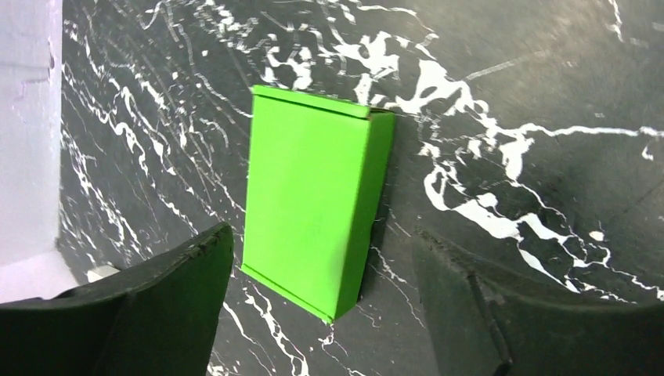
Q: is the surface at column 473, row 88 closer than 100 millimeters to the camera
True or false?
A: false
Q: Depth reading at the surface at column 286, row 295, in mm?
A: 221
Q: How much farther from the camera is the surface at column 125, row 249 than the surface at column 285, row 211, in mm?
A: 238
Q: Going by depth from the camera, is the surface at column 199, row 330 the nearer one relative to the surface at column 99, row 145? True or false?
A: true
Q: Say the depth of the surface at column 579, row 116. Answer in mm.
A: 132
